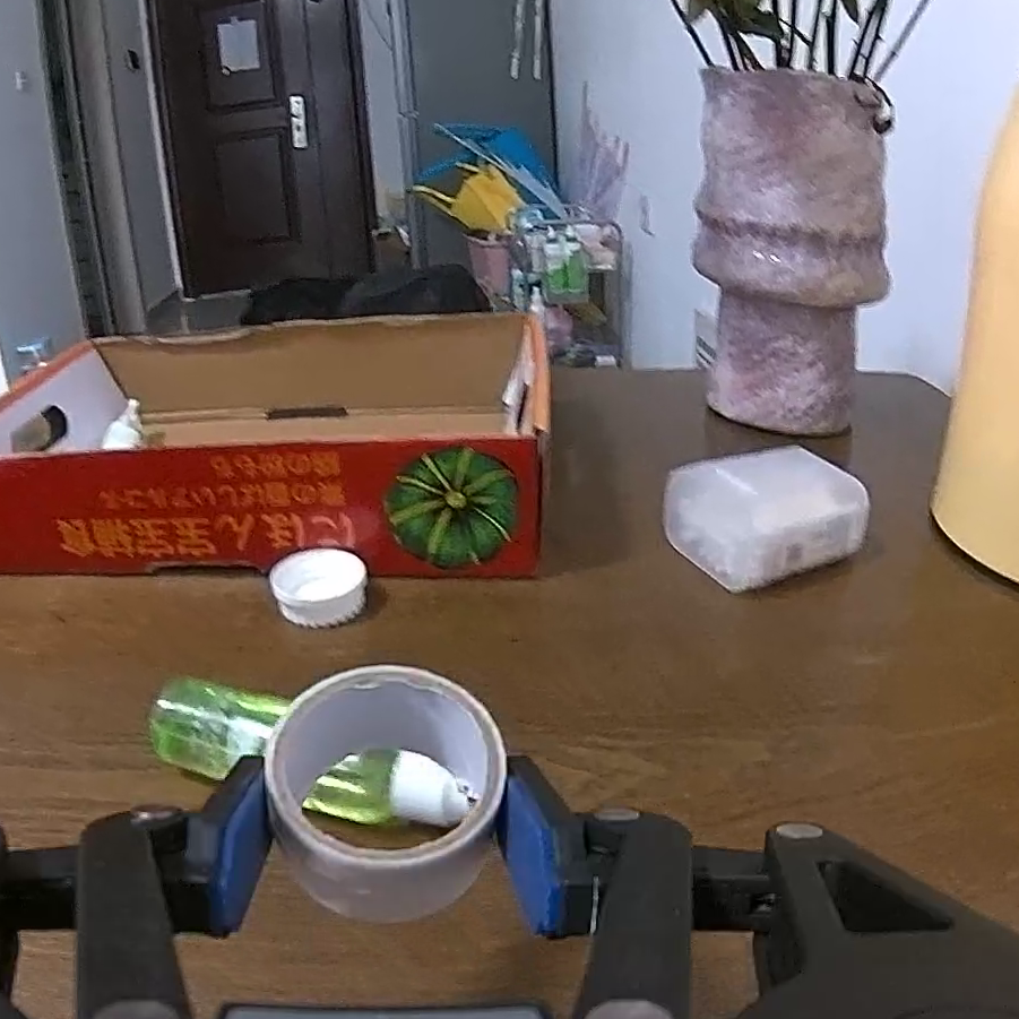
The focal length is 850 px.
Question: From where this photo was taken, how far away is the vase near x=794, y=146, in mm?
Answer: Approx. 419 millimeters.

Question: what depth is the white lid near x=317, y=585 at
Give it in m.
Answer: Approx. 0.380 meters.

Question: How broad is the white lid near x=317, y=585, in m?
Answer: Approx. 0.044 meters.

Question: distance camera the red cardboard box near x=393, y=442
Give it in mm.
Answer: Approx. 364 millimeters.

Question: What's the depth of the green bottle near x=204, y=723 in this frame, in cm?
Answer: Approx. 27.5 centimeters.

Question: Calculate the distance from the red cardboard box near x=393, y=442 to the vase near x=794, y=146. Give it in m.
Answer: Approx. 0.322 meters.

